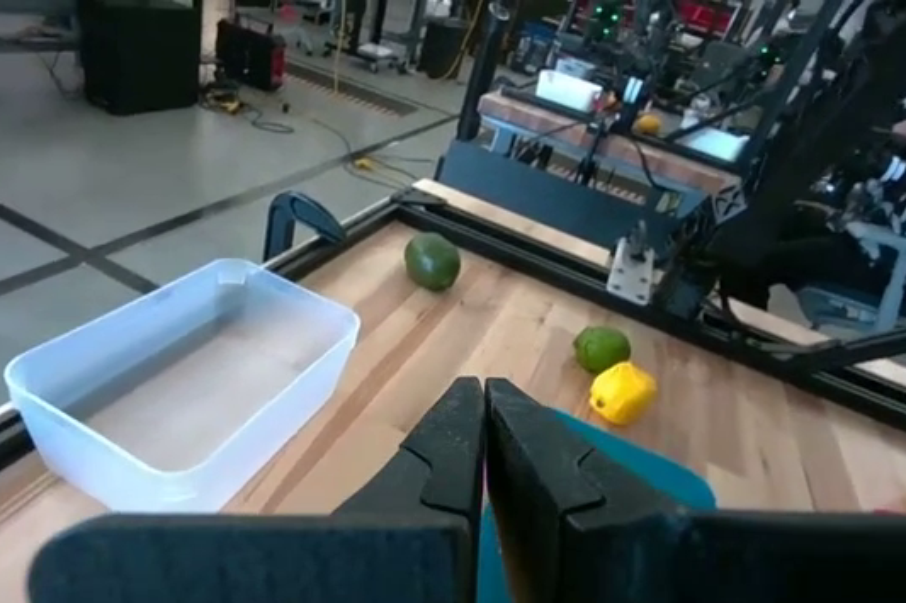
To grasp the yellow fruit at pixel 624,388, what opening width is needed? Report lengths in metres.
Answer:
The yellow fruit at pixel 624,388: about 0.054 m.
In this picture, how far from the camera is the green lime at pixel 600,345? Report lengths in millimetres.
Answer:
Somewhere near 524 mm.
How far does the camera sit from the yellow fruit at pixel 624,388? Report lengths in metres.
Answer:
Around 0.460 m.
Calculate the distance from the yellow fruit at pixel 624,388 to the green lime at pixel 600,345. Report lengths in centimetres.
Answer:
I'd say 7.1 cm.
